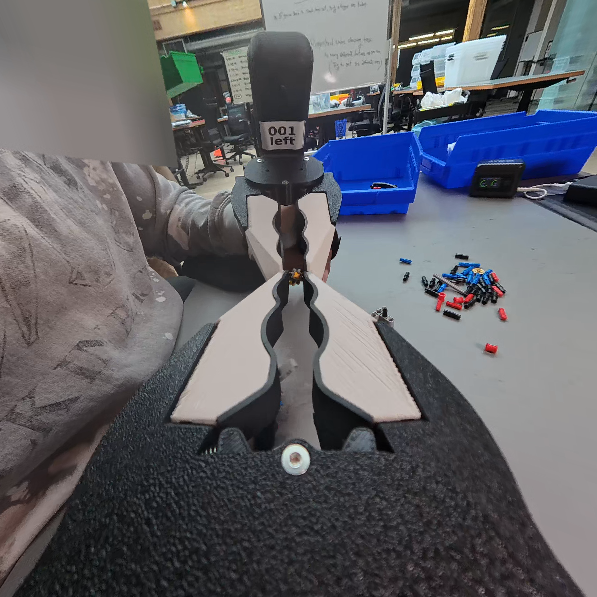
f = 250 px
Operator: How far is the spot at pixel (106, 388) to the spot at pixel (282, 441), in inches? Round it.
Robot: roughly 6 in
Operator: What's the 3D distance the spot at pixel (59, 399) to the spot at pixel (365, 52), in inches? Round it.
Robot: roughly 105 in
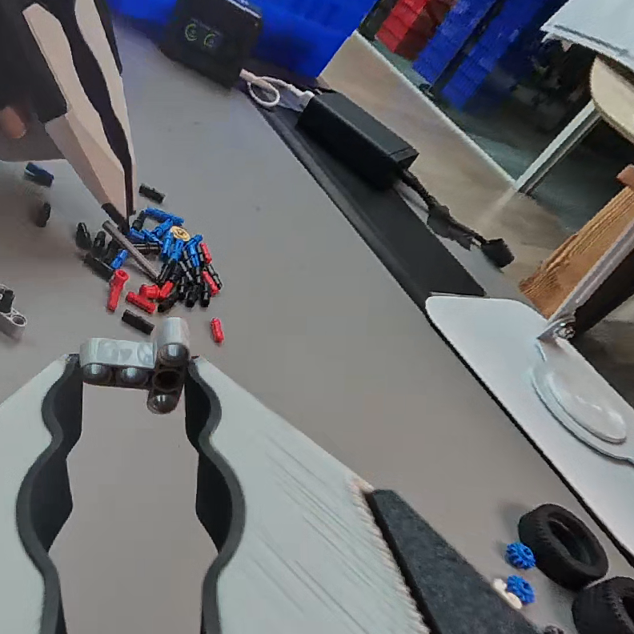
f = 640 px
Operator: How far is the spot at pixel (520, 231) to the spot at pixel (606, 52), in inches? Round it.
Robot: roughly 130 in
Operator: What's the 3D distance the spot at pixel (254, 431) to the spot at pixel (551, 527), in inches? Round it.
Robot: roughly 12 in
